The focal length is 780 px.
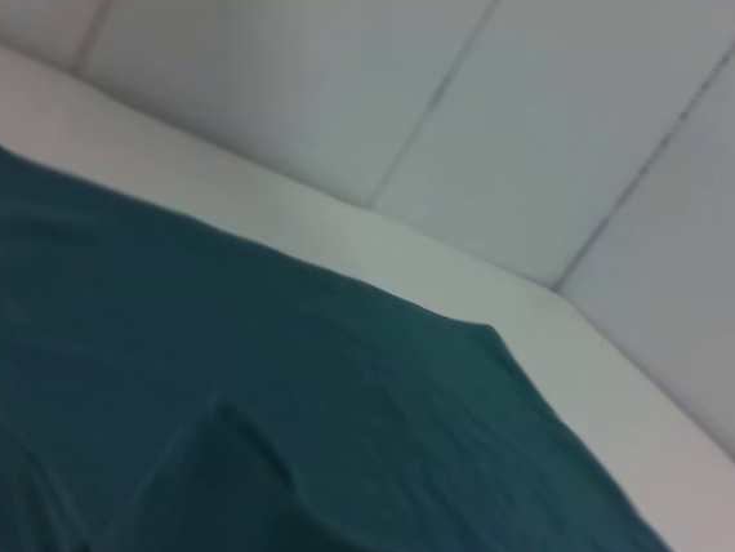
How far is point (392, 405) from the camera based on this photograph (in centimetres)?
55.4

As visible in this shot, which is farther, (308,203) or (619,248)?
(619,248)

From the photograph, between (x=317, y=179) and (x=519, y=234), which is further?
(x=519, y=234)

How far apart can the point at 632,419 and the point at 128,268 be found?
0.594 meters

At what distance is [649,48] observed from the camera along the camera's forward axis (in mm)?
1076

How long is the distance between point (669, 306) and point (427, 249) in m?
0.356

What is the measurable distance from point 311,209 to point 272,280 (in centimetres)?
26.9

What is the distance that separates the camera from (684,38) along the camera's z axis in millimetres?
1088

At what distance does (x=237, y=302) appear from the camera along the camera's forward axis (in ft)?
1.836

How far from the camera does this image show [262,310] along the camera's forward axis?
0.573m

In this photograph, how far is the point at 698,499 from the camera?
0.759 m

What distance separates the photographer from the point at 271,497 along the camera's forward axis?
384 mm

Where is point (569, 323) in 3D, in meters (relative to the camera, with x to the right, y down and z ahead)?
(0.284, 0.067, 1.115)

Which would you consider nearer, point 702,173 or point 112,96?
point 112,96

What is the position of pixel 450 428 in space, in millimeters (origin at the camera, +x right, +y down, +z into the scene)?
(60, 111, 572)

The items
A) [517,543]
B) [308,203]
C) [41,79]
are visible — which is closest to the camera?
[517,543]

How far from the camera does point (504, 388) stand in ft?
2.335

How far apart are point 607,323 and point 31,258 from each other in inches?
35.67

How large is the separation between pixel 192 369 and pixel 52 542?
0.558ft

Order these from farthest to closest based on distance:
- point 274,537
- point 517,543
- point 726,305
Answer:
point 726,305
point 517,543
point 274,537

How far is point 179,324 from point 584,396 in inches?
20.09

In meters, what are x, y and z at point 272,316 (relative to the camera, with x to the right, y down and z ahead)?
(-0.069, 0.030, 0.574)

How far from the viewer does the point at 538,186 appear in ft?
3.715
